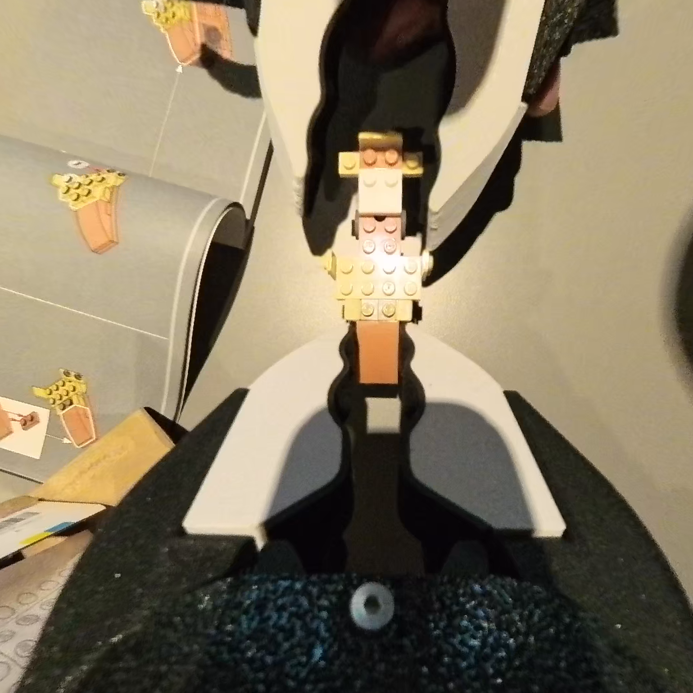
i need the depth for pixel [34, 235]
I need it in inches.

Approximately 6.2 inches.

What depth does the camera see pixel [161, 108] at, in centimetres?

Approximately 19.1 centimetres.

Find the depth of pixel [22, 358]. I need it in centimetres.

Approximately 17.8 centimetres.

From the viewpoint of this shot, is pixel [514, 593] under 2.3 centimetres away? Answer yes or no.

No.

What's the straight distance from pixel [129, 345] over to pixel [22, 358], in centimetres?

Approximately 5.0 centimetres.

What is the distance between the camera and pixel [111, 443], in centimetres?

Approximately 18.6 centimetres.

